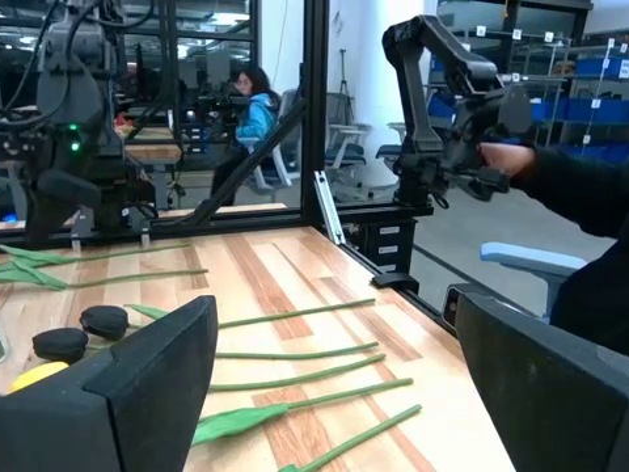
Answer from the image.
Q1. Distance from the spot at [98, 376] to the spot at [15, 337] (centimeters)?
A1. The distance from the spot at [15, 337] to the spot at [98, 376] is 51.6 centimeters.

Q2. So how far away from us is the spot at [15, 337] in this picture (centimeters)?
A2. Seen from the camera, the spot at [15, 337] lies at a depth of 46.7 centimeters.

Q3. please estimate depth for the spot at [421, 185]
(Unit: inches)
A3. Looking through the camera, the spot at [421, 185] is about 36.8 inches away.

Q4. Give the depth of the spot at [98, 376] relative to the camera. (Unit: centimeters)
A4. In camera coordinates, the spot at [98, 376] has a depth of 6.3 centimeters.

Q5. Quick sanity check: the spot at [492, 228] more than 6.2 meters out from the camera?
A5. no

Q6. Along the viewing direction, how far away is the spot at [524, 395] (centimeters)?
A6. In this image, the depth of the spot at [524, 395] is roughly 8.0 centimeters.

